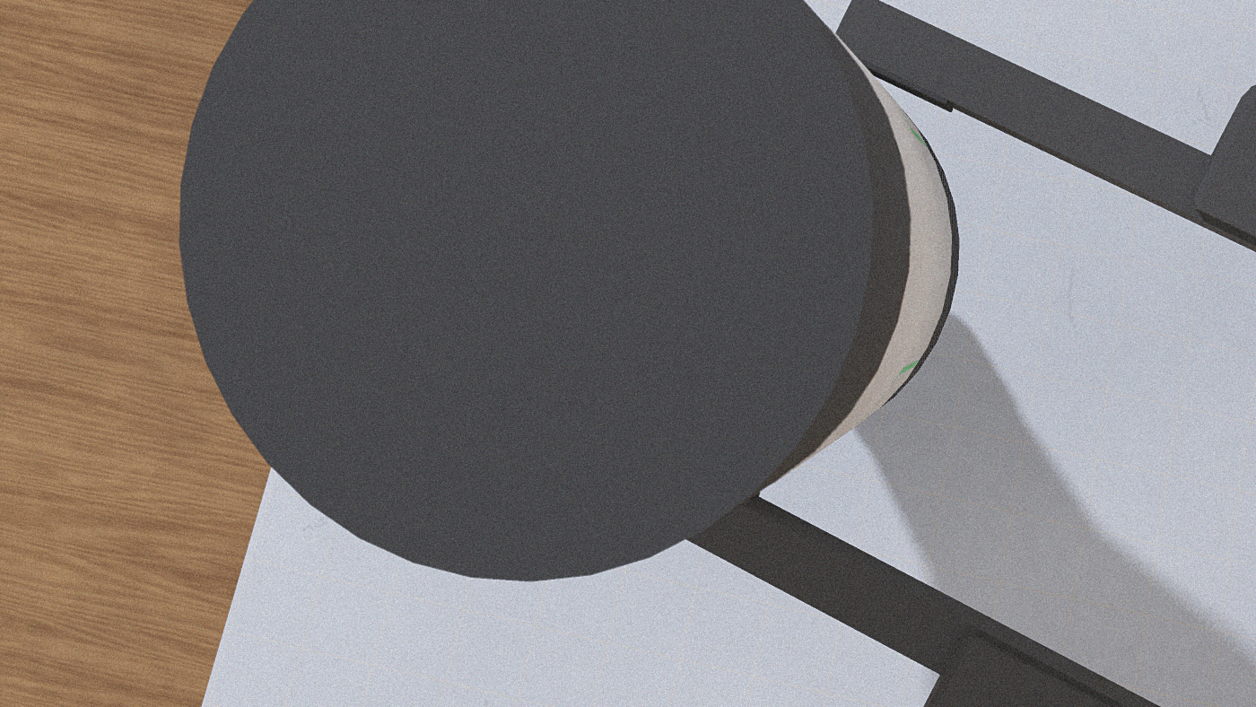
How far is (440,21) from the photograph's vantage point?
0.165m

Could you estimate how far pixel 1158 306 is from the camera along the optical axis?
0.413m

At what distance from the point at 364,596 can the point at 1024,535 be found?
0.438 feet

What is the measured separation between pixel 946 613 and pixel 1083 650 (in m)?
0.136

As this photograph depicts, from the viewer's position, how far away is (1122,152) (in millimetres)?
259

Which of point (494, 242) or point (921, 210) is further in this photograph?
point (921, 210)

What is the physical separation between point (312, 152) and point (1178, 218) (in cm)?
28.9

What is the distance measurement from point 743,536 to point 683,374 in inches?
4.46

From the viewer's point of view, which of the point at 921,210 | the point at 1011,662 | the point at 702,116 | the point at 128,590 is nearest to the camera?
the point at 702,116

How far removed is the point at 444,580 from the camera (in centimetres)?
39.6

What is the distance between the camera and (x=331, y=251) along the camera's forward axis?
16.8 cm

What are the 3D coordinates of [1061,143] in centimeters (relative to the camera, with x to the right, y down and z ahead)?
(5.7, -2.8, 26.1)

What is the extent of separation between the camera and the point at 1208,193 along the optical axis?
25.5 cm

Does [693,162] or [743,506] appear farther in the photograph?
[743,506]

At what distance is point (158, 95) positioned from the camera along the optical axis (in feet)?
4.310

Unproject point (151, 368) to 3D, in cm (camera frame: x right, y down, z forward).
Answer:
(-30.4, 0.9, 125.8)

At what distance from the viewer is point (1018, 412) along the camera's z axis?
1.332ft

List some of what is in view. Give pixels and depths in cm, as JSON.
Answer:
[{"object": "bottle", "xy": [553, 264], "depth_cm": 16.4}]
